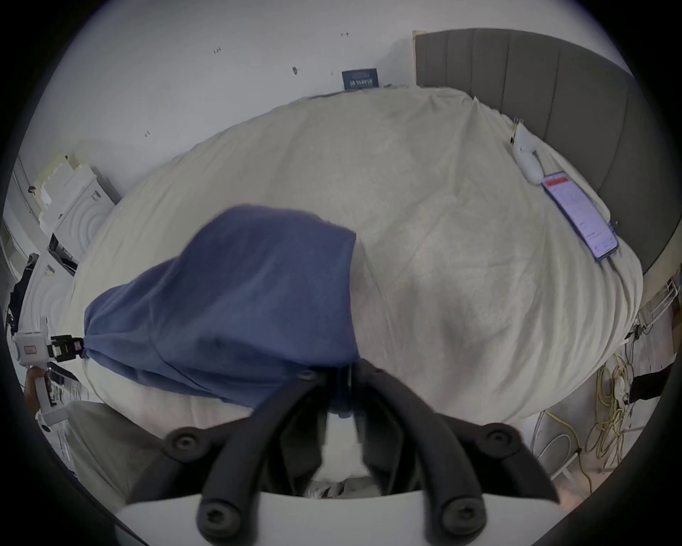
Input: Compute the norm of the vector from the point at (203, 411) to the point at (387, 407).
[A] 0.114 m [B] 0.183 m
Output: B
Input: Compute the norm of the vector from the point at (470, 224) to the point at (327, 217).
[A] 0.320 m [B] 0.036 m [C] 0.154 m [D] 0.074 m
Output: C
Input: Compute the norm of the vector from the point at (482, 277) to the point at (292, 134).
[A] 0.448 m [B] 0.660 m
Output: A
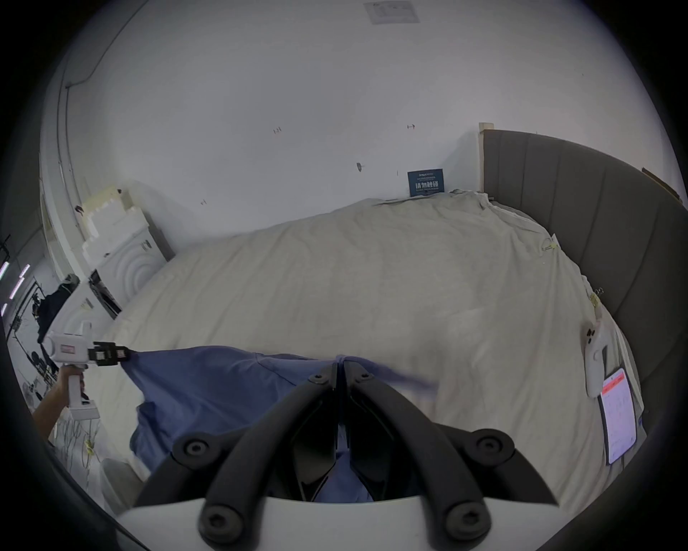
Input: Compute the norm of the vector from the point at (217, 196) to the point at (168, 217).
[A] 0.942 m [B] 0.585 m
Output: B
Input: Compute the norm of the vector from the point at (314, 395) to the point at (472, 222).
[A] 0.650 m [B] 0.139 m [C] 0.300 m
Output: A
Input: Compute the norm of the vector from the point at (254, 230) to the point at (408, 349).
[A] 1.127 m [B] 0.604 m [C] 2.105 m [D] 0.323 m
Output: A
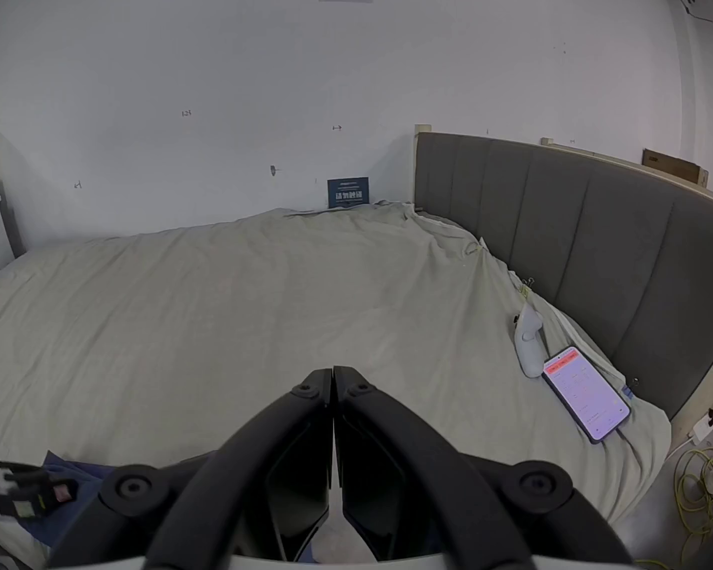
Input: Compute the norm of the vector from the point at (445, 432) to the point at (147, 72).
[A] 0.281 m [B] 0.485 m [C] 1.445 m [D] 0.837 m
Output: C
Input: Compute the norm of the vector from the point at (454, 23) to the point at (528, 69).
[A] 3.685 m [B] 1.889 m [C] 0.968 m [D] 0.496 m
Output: D
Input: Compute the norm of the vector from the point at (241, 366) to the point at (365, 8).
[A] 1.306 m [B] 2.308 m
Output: A
